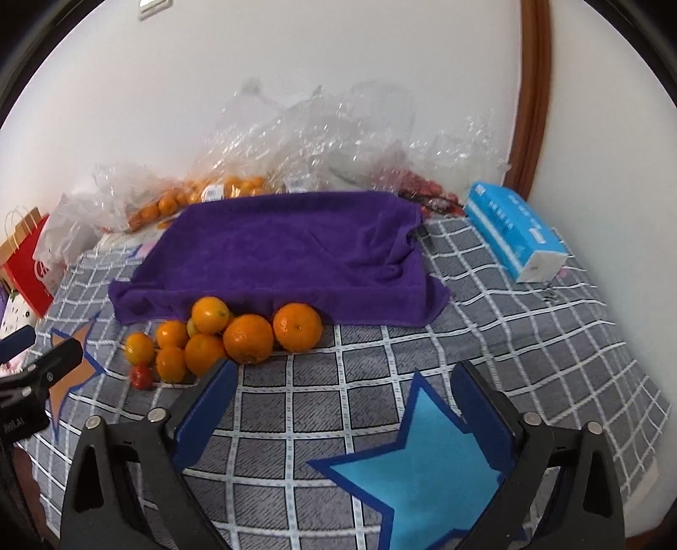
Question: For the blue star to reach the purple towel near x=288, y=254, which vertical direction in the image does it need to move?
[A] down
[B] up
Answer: [B] up

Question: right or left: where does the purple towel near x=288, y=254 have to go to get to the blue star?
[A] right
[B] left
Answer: [A] right

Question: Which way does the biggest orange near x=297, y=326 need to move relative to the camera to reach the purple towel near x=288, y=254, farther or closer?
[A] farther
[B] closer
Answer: [A] farther

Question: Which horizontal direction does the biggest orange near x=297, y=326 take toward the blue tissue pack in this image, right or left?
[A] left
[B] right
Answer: [B] right

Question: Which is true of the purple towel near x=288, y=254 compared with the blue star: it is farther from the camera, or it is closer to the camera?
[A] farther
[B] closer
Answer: [A] farther

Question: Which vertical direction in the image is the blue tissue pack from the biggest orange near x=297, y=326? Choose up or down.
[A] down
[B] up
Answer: [B] up

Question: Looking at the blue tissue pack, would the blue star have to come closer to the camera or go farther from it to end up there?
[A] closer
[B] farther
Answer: [B] farther

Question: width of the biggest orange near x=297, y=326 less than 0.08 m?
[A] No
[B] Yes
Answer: [B] Yes

